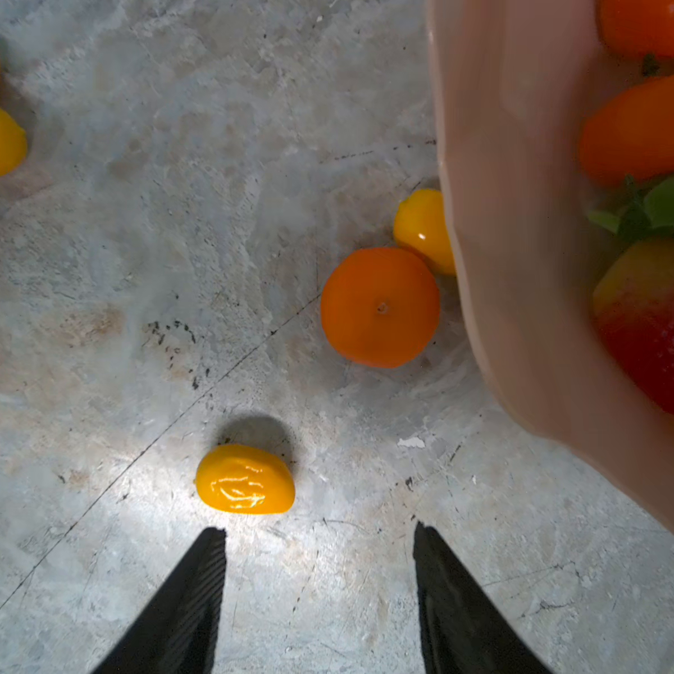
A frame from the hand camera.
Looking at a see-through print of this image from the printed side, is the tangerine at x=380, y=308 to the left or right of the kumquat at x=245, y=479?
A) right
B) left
A
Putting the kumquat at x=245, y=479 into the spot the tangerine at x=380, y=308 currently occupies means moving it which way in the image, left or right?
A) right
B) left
A
